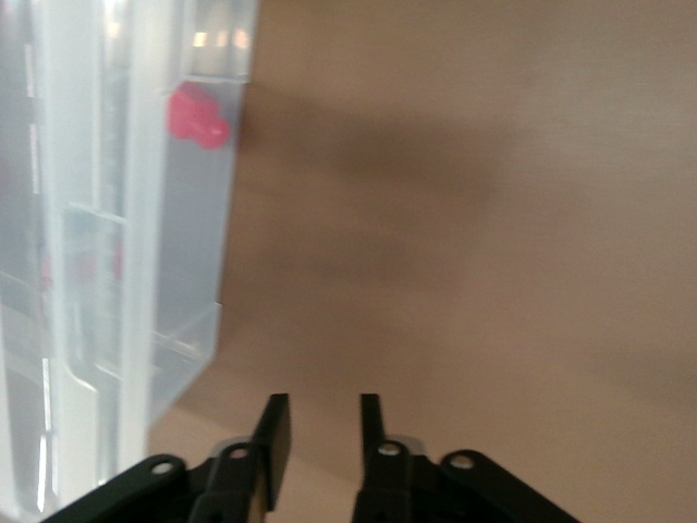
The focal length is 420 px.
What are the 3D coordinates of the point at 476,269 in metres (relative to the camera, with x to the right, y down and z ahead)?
(0.090, 0.005, 0.302)

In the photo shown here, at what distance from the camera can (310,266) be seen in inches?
13.46

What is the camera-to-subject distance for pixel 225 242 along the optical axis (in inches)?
14.22

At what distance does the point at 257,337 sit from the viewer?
380 mm

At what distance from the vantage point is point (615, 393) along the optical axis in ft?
0.972

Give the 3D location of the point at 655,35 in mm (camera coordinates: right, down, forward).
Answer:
(169, -127, 233)

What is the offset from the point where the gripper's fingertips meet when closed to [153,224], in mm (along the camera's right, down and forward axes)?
(-80, -77, 29)

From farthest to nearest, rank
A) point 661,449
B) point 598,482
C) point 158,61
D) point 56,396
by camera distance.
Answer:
point 598,482 → point 661,449 → point 56,396 → point 158,61

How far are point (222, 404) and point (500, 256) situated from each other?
30.0cm

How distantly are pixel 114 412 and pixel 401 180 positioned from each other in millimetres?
231

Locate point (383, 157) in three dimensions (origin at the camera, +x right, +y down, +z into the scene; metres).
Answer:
(0.023, -0.075, 0.299)

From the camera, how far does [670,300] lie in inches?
10.58

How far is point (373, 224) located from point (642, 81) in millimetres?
185

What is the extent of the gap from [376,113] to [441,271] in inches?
4.79

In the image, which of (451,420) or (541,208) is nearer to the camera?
(541,208)

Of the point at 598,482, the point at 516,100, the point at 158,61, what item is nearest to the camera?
the point at 158,61

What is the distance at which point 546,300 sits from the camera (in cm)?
29.3

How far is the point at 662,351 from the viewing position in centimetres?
27.9

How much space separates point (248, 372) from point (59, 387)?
0.587 feet

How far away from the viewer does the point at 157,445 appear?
468mm

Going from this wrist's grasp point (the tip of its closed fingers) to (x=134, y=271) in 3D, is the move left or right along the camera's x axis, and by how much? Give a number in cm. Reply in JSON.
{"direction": "left", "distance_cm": 9.3}

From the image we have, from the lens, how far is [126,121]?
0.582 ft

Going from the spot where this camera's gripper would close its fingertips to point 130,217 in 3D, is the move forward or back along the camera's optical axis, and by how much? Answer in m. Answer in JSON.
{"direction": "forward", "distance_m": 0.024}

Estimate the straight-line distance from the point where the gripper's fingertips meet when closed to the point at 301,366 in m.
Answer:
0.215

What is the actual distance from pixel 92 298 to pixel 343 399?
22.5cm

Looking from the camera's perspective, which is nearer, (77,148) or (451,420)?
(77,148)

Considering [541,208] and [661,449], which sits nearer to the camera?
[541,208]
